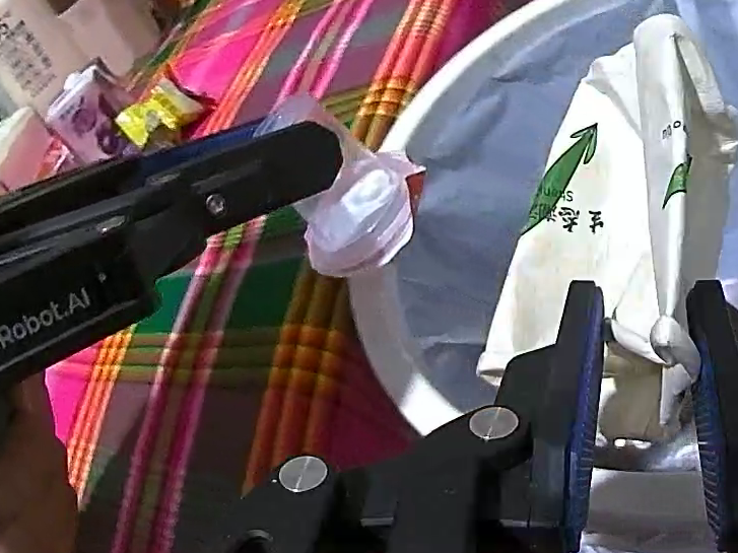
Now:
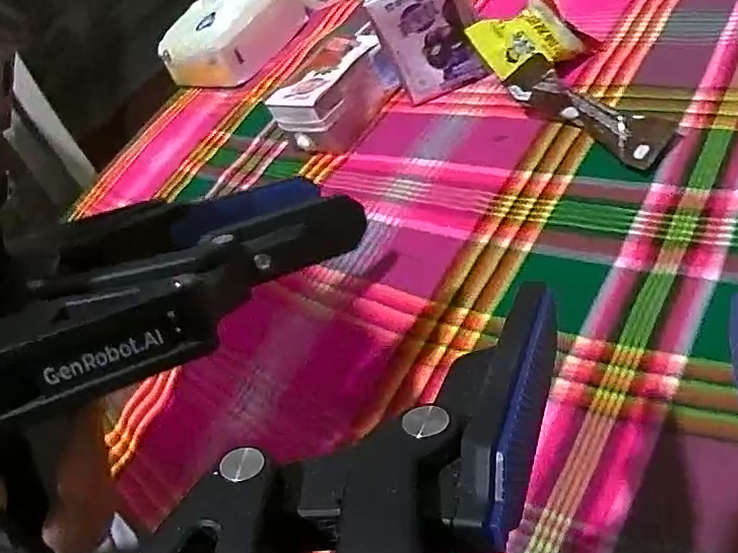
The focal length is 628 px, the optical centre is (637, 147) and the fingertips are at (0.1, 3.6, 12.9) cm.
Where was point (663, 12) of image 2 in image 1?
[265, 57]
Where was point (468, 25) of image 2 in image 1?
[118, 115]
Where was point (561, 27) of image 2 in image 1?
[181, 96]
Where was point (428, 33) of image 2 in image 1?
[97, 130]
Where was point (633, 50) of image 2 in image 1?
[237, 97]
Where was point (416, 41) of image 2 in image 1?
[91, 138]
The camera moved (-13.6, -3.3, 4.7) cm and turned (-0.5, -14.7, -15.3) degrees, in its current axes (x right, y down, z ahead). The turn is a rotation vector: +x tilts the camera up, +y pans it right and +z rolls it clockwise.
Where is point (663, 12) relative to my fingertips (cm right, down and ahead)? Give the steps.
In image 1: (265, 57)
Lens distortion: too large to triangulate
Estimated depth ≈ 35.2 cm
Right of the camera = (x − centre x) × depth ÷ focal length = (663 − 637) × 35.2 ÷ 628 = 1.5 cm
Down from the camera = (y − centre y) × depth ÷ focal length = (12 − 147) × 35.2 ÷ 628 = -7.6 cm
From the fingertips = (right, down, depth) − fingertips = (1.5, -7.6, 35.2) − (0.1, 3.6, 12.9) = (1.4, -11.2, 22.3) cm
Between the fingers? no
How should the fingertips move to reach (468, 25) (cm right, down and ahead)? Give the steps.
In image 1: (118, 115)
Lens distortion: too large to triangulate
Estimated depth ≈ 32.5 cm
Right of the camera ≈ -9.1 cm
Down from the camera ≈ -6.5 cm
From the fingertips = (right, down, depth) − fingertips = (-9.1, -6.5, 32.5) − (0.1, 3.6, 12.9) = (-9.2, -10.1, 19.6) cm
Between the fingers? no
